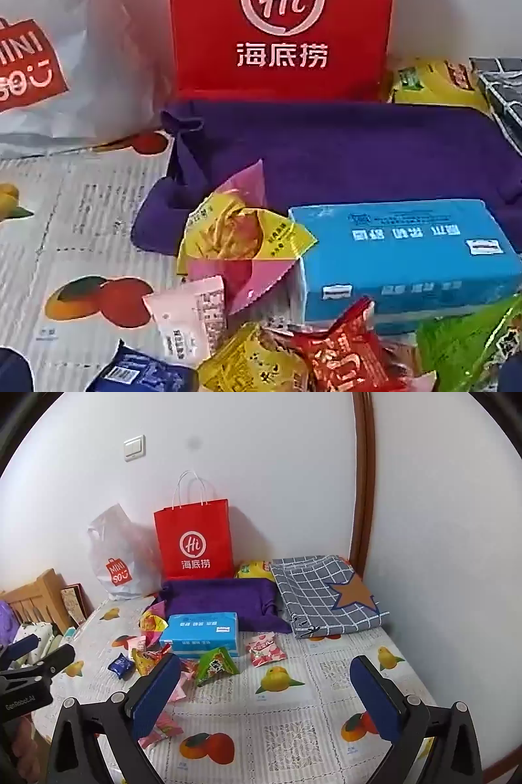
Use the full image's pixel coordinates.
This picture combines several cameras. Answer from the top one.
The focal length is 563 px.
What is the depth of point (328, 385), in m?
0.305
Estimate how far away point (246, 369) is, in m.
0.302
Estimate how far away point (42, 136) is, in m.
0.554
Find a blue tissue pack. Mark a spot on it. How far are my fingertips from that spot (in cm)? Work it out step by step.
Where the fingertips would meet: at (265, 340), depth ≈ 13.1 cm
Blue tissue pack: at (403, 258), depth ≈ 35.7 cm
Ahead = object depth - fingertip depth = 35.7 - 13.1 = 22.6 cm
Right of the fingertips ≈ 9.0 cm
Down from the fingertips ≈ 0.7 cm
Total distance = √(ahead² + right² + down²) = √(22.6² + 9.0² + 0.7²) = 24.3 cm
